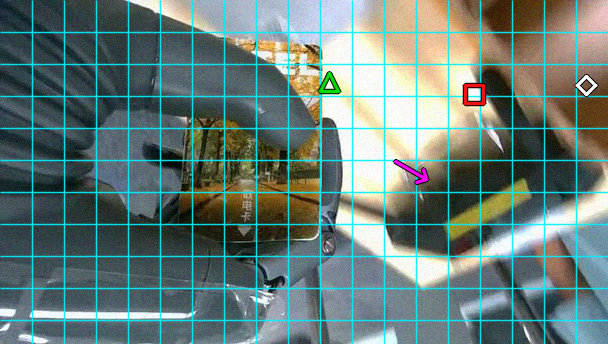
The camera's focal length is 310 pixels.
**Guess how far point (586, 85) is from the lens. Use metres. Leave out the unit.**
0.175

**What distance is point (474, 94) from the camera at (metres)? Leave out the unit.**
0.266

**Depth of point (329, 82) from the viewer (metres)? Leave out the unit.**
0.248

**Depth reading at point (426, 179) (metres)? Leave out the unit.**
0.321

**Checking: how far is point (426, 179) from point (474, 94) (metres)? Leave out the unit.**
0.094

